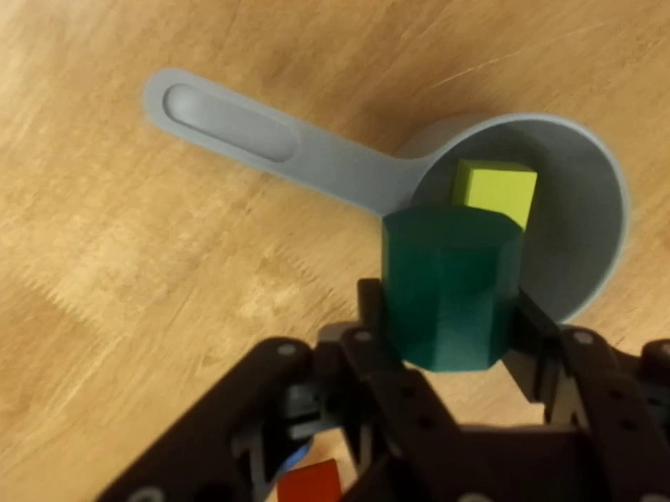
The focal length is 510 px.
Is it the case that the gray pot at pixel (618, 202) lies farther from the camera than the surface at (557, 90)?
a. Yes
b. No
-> b. No
